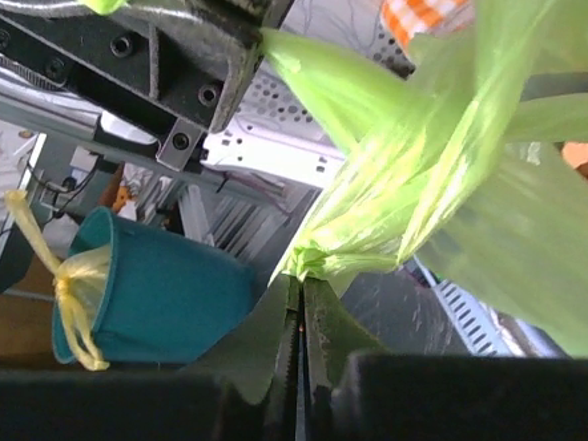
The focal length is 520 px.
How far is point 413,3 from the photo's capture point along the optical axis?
70.6 centimetres

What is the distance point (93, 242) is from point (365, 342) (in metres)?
0.887

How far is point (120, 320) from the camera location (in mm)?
752

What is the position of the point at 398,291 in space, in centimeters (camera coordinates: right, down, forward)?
(11.6, 7.9, 57.5)

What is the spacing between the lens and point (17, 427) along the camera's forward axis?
0.032 meters

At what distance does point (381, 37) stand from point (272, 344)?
797 millimetres

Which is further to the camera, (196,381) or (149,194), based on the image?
(149,194)

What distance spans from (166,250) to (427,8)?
52.6 centimetres

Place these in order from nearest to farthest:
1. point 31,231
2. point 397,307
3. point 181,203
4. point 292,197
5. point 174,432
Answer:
point 174,432
point 397,307
point 31,231
point 292,197
point 181,203

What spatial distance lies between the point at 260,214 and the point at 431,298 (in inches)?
20.29

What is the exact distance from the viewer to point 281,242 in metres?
0.921

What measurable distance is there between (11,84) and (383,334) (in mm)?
566

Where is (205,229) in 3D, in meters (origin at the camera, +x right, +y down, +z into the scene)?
(-0.200, 0.019, 1.176)

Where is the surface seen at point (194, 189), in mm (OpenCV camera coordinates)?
(-244, -77, 1276)

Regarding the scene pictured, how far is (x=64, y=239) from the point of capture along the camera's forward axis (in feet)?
3.324

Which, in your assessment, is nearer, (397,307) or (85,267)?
(397,307)

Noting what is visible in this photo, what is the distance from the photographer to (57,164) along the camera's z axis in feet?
2.943

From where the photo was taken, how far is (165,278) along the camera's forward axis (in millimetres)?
802

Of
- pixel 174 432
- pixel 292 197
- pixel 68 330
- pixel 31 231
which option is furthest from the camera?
pixel 292 197

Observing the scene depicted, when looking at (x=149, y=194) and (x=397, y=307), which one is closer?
(x=397, y=307)

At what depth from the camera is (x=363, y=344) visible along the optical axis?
9.0 centimetres

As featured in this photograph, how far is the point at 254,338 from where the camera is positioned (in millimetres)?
93
